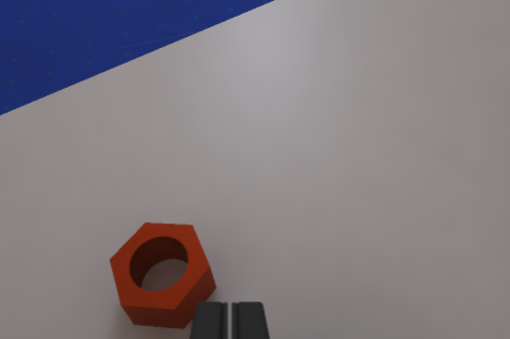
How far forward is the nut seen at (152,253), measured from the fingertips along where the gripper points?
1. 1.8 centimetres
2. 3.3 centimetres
2
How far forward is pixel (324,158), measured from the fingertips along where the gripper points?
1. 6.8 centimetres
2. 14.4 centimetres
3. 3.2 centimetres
1
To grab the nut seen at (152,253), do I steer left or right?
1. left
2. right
1
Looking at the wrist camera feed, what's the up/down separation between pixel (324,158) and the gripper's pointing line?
Up 0.9 centimetres.
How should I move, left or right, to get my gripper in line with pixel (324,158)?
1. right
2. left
1
